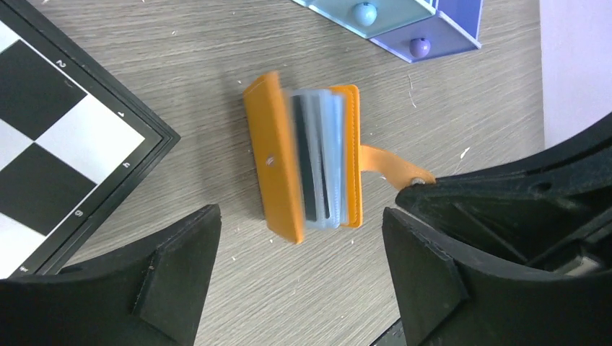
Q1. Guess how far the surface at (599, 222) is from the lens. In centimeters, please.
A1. 14.2cm

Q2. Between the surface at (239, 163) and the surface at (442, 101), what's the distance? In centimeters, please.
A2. 28.1cm

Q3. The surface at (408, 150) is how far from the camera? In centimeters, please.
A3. 35.9cm

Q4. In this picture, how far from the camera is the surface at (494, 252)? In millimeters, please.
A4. 185mm

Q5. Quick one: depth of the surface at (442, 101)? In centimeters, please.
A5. 39.0cm

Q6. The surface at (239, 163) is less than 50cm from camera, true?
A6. yep

